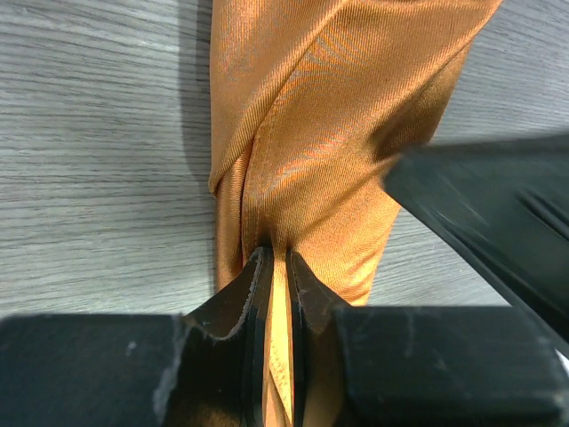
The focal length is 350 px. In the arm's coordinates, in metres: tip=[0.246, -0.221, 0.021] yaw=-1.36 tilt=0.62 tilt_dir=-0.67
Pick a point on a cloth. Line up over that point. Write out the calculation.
Cloth: at (326, 84)
Where the gripper would land: (266, 246)
Offset right in the image ≈ 0.024 m
Offset up in the image ≈ 0.068 m
Image right, in the arm's axes = (cos(yaw), sin(yaw)) = (cos(-1.36), sin(-1.36)) = (0.209, -0.978)
Image up, in the arm's axes = (-sin(yaw), cos(yaw)) = (0.978, 0.209)
Move = offset right * image right + offset up * image up = 0.024 * (0.209, -0.978) + 0.068 * (0.978, 0.209) = (0.072, -0.009) m
New position = tip + move = (0.246, -0.221) + (0.072, -0.009) = (0.318, -0.230) m
Distance to move = sqrt(0.072^2 + (-0.009)^2) = 0.073 m
Lined up before moving (within 0.02 m)? 0.073 >= 0.02, so no
